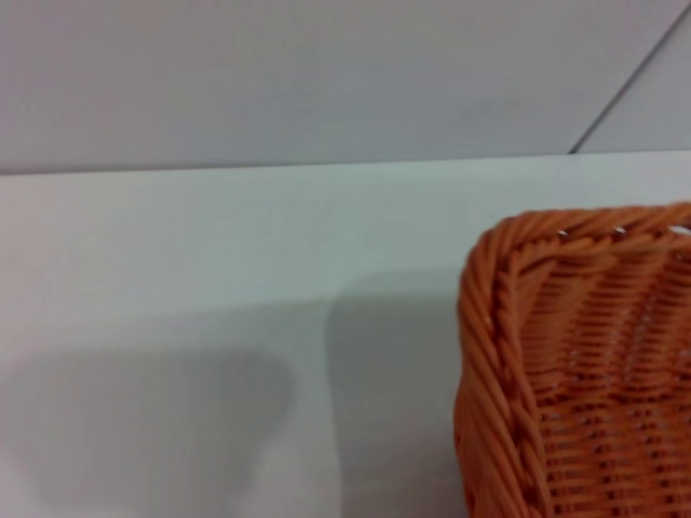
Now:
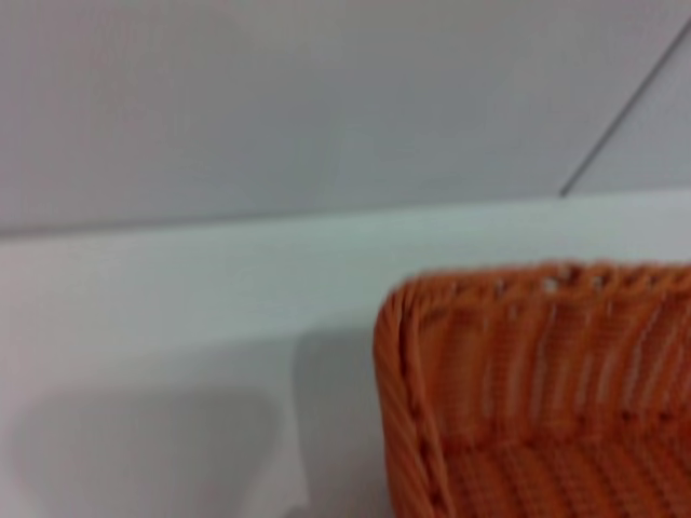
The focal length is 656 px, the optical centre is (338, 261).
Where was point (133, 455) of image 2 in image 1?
[59, 418]
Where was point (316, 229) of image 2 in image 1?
[283, 170]
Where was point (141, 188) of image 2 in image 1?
[74, 110]
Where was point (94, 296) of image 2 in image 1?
[21, 236]
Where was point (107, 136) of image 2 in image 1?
[27, 42]
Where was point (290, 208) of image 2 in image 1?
[253, 144]
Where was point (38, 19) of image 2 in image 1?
out of view
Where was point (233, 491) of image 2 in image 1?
[175, 461]
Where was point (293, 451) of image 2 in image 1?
[246, 417]
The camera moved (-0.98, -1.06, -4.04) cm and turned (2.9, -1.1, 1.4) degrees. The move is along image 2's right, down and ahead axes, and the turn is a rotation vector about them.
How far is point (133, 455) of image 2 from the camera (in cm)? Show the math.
In image 1: (59, 418)
Lens distortion: small
Without the rotation = (59, 418) rotated by (-2.9, 1.1, -1.4) degrees = (74, 459)
Shift in x = 74 - 133 = -59 px
Pixels from centre = 74 - 338 = -264 px
Depth = (focal length * move right - pixels from centre * move ahead) / shift = (656 * (-0.98) - (-264) * (-4.04)) / (-59) = (-642.88 - 1066.56) / (-59) = -1709.44 / (-59) = 29.0 cm
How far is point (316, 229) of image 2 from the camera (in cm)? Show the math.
In image 1: (283, 170)
Lens distortion: small
Without the rotation = (283, 170) rotated by (-2.9, 1.1, -1.4) degrees = (294, 205)
Shift in y = 205 - 229 = -24 px
Pixels from centre = 205 - 261 = -56 px
Depth = (focal length * move down - pixels from centre * move ahead) / shift = (656 * (-1.06) - (-56) * (-4.04)) / (-24) = (-695.36 - 226.24) / (-24) = -921.6 / (-24) = 38.4 cm
